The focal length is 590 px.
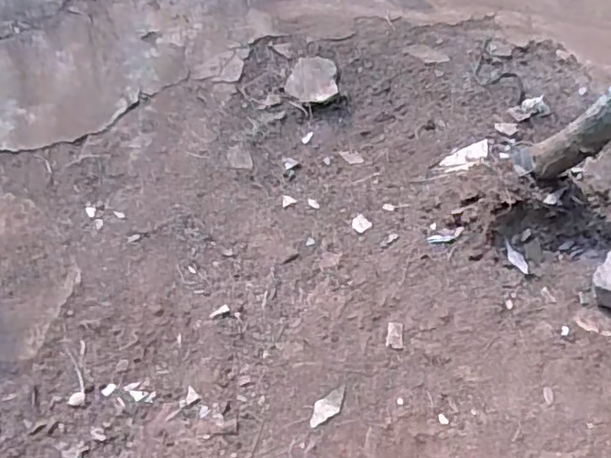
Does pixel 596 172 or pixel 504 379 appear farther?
pixel 596 172

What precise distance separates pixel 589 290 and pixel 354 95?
754 millimetres

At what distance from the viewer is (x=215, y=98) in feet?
4.778

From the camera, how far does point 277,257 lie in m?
1.198

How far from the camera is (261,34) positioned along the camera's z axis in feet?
5.229

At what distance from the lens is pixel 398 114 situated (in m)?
1.510

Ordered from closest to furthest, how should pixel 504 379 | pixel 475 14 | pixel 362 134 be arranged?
pixel 504 379 < pixel 362 134 < pixel 475 14

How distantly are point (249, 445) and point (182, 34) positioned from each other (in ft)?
3.482

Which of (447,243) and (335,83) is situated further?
(335,83)

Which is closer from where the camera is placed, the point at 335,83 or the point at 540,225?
the point at 540,225

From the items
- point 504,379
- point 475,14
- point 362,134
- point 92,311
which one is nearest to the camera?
point 504,379

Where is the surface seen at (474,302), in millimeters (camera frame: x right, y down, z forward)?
(325, 141, 1119)

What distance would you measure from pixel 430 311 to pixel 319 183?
41.1 centimetres

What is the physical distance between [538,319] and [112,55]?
1181mm

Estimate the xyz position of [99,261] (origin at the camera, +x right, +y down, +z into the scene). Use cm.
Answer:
(-41.0, 6.5, 121.3)

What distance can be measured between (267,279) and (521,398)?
0.519m

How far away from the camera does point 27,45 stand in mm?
1543

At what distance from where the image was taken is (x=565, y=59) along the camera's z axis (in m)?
1.554

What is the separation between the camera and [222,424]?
1028 mm

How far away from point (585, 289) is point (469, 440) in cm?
38.2

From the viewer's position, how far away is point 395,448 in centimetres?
99.9

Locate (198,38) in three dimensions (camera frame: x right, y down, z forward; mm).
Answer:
(-278, -498, 1567)

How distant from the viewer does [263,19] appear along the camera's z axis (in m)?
1.620
